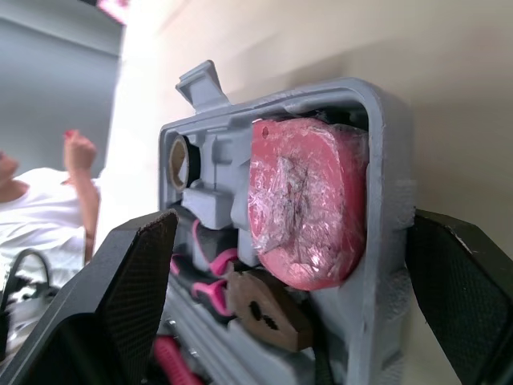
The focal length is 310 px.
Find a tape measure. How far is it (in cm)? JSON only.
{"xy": [309, 201], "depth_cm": 9.0}
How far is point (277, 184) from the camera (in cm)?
10.2
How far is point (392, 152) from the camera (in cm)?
7.4
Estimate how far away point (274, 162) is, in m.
0.103
